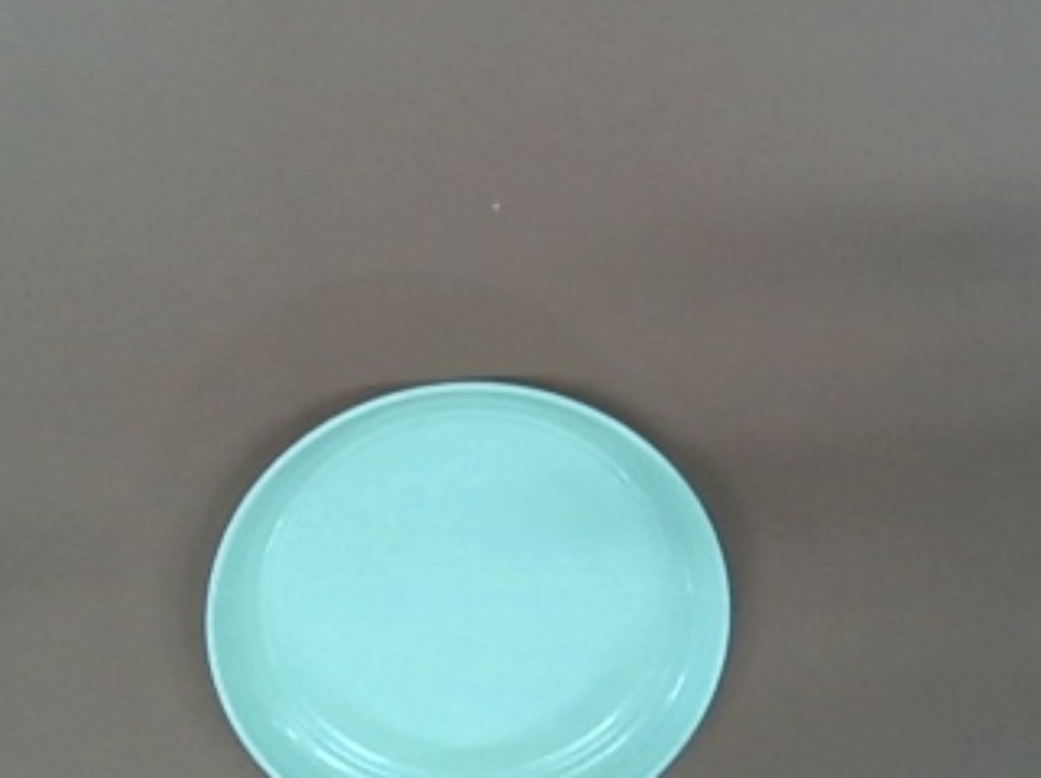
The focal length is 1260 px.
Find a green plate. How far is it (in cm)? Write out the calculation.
Pixel: (465, 624)
Endpoints: (209, 617), (728, 617)
Apparent span = 728 − 209 = 519 px
Physical span ≈ 19.7 cm
Distance = focal length × physical span ÷ apparent span = 1260 × 19.7 ÷ 519 = 47.8 cm
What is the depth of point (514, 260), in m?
0.460
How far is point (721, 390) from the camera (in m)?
0.481
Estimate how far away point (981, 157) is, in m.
0.461
